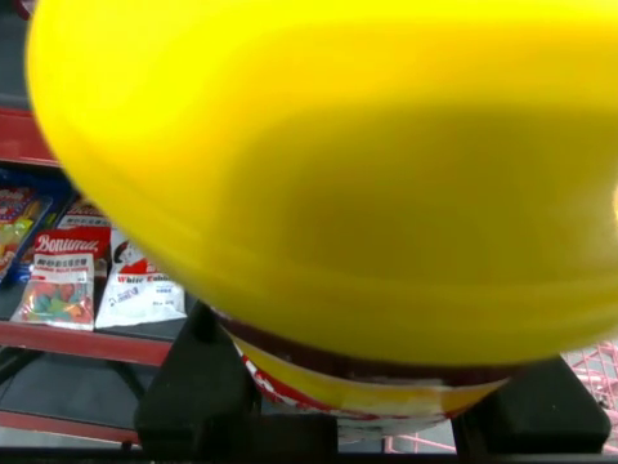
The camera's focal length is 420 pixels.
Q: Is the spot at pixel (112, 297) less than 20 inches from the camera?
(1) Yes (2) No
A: 2
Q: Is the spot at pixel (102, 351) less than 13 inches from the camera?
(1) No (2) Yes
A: 1
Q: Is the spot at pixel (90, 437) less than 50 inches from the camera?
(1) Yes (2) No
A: 1
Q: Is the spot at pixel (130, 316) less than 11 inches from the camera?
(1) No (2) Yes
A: 1
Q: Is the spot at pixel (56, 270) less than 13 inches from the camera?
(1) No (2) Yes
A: 1
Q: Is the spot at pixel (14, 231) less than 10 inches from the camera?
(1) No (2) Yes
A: 1
